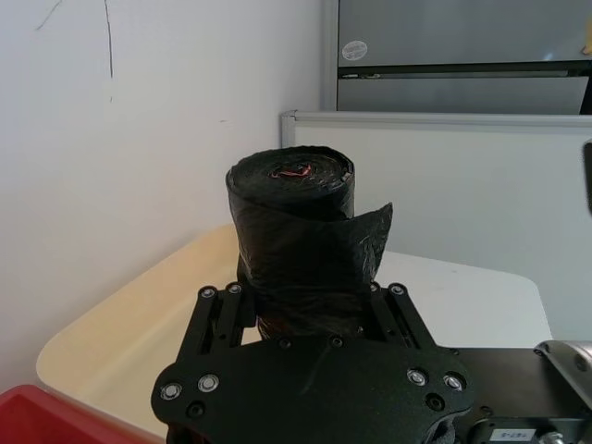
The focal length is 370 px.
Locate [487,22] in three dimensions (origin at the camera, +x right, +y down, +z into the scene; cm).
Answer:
(49.3, -52.5, 93.0)

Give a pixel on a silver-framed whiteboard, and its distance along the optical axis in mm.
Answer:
(462, 185), 785 mm

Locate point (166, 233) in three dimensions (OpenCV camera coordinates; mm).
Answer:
(-196, 11, 550)

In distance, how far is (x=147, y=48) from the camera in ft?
1.536

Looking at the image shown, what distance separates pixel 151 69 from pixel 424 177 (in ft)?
1.920

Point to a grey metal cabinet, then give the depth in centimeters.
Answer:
[462, 37], 95.9 centimeters

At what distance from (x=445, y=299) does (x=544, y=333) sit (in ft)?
0.411

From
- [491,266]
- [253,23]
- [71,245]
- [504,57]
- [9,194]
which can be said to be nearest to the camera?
[9,194]

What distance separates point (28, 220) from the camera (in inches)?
14.02

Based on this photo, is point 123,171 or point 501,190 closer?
point 123,171

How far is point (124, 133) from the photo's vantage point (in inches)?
17.85

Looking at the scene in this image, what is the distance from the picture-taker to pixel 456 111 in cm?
101.8

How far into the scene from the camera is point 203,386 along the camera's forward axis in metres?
0.100

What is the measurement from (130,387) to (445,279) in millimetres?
465

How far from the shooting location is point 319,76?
1.097m

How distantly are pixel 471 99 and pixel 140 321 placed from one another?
100.0cm

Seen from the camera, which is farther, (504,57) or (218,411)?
(504,57)

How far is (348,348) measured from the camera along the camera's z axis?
0.111 meters

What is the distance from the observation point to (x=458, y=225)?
82.1 centimetres
